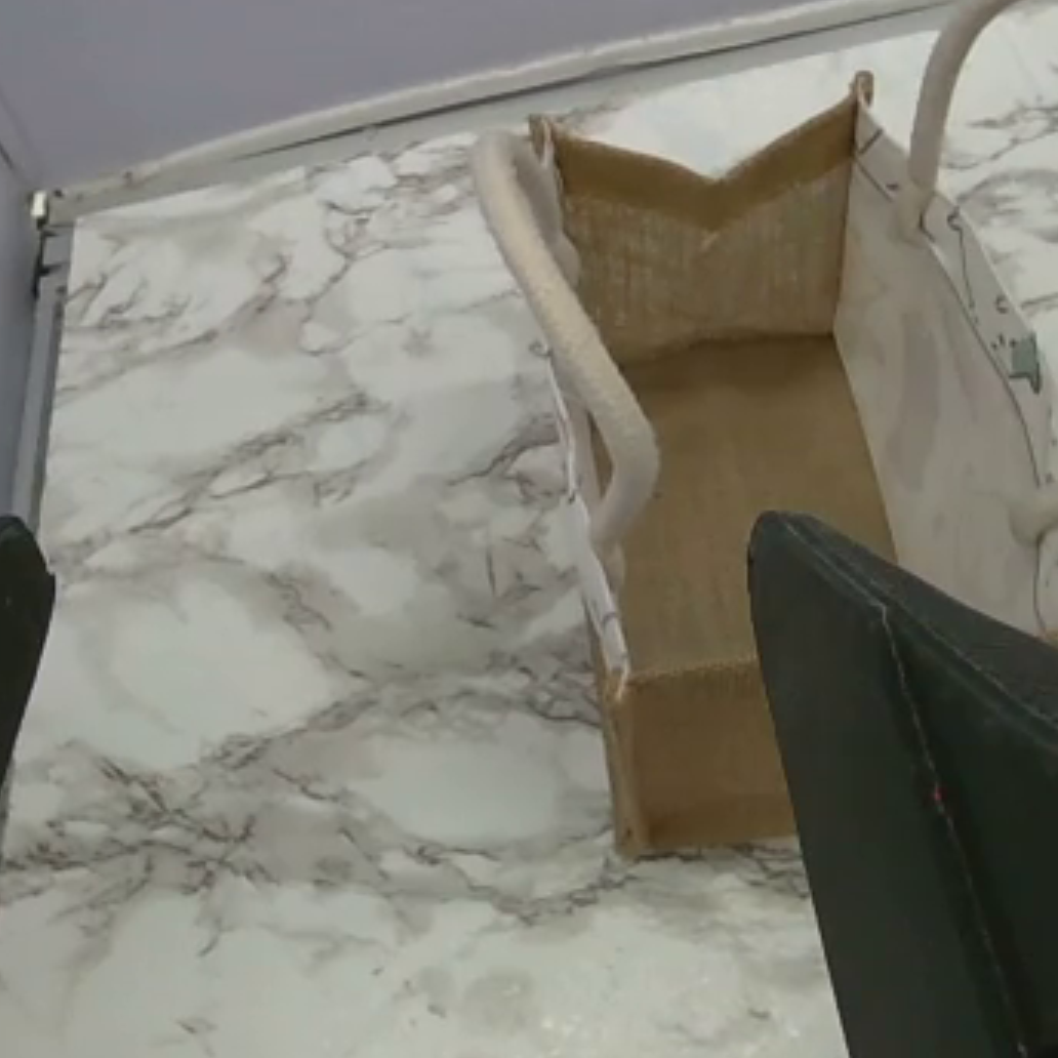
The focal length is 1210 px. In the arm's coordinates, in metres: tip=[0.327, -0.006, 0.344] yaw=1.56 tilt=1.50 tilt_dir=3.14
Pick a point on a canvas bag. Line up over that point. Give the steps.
Canvas bag: pixel (788, 330)
Going straight down, the gripper lands at: (627, 996)
Error right in the picture: about 0.095 m
Error up in the picture: about 0.249 m
Picture right, in the arm's axes = (cos(yaw), sin(yaw)) = (cos(1.56), sin(1.56)) = (0.011, 1.000)
Picture up, in the arm's axes = (-sin(yaw), cos(yaw)) = (-1.000, 0.011)
Move = error right * picture right + error up * picture up = 0.095 * (0.011, 1.000) + 0.249 * (-1.000, 0.011) = (-0.248, 0.098) m
Target = tip + move = (0.327, -0.006) + (-0.248, 0.098) = (0.079, 0.092) m
Length of the move = sqrt((-0.248)^2 + 0.098^2) = 0.267 m
Lined up to begin with (within 0.02 m)? 0.267 >= 0.02, so no
